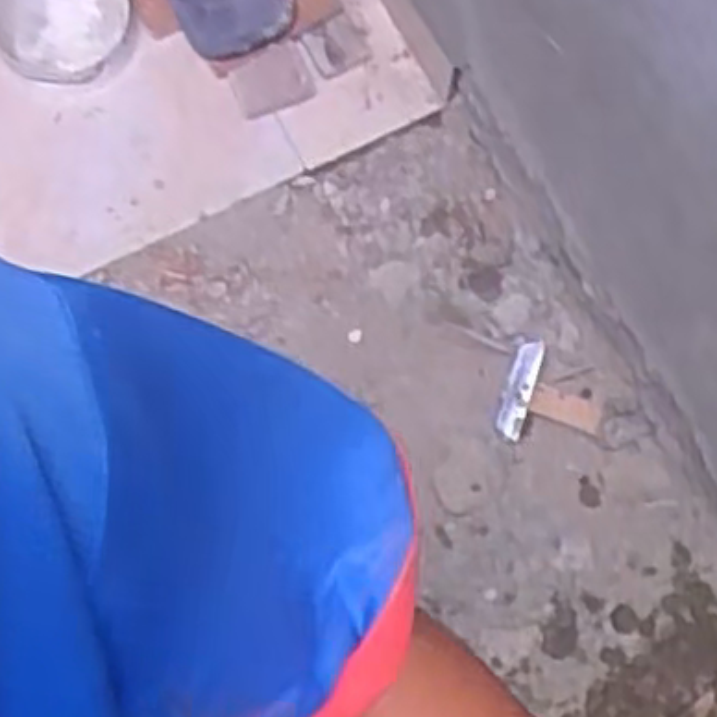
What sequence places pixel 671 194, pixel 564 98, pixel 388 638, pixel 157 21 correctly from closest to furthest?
pixel 388 638, pixel 671 194, pixel 564 98, pixel 157 21

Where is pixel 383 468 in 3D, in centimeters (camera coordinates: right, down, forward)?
(0.9, 3.7, 42.4)

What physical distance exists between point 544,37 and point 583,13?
0.360 feet

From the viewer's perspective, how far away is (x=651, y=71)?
1073mm

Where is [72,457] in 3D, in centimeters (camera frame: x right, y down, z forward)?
(-5.7, 2.0, 25.4)

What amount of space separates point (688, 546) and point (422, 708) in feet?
3.423

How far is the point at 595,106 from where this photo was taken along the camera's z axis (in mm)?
1213

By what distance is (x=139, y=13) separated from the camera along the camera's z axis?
159.5 cm

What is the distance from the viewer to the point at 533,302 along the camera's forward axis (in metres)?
1.502

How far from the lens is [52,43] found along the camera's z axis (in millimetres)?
1586

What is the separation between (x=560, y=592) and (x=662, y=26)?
25.82 inches

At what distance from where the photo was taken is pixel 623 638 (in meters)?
1.365

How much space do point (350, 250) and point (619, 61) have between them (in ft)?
1.702

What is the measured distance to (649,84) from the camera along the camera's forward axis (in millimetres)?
1087

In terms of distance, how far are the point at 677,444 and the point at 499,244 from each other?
33.2cm

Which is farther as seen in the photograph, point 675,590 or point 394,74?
point 394,74

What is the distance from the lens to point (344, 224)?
1.560 m

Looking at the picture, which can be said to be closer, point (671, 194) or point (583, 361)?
point (671, 194)

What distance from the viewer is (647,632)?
1366 mm

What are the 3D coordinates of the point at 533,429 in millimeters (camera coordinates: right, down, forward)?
(204, 83, 1439)

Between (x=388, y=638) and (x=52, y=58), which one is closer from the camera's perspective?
(x=388, y=638)

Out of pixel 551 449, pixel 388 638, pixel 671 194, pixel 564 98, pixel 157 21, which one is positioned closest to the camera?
pixel 388 638

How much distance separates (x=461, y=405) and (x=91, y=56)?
2.120 ft
